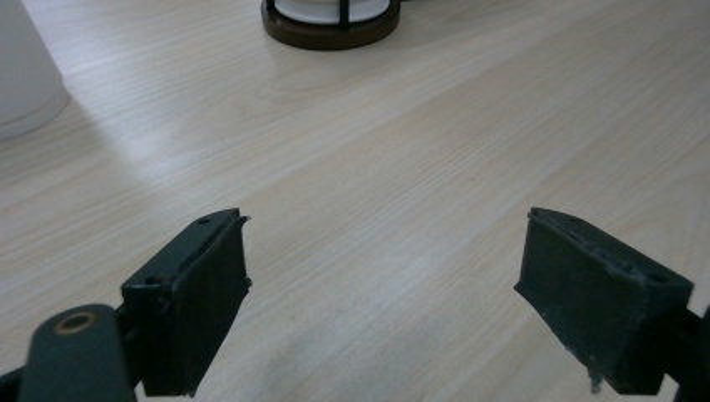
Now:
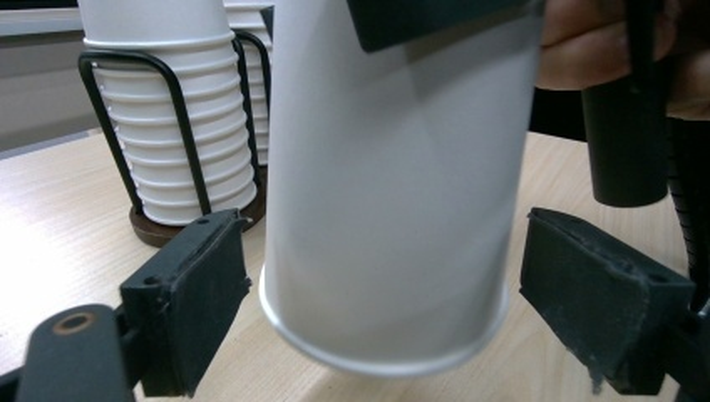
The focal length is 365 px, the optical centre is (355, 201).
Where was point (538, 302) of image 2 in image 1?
on the gripper
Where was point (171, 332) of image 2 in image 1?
on the gripper
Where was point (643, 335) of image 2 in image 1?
on the gripper
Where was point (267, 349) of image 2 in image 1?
[408, 141]
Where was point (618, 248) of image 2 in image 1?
on the gripper
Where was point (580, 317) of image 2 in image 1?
on the gripper
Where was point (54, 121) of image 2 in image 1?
out of view
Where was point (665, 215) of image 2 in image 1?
out of view
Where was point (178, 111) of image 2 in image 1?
out of view
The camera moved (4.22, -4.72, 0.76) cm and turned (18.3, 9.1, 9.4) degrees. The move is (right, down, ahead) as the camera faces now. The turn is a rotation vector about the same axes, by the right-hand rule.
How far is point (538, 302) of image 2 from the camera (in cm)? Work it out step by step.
Match in image 1: it moves with the camera, so can't triangulate
Estimated depth: about 9.1 cm
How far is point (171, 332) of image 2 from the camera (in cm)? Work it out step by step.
Match in image 1: it moves with the camera, so can't triangulate
Estimated depth: about 6.5 cm
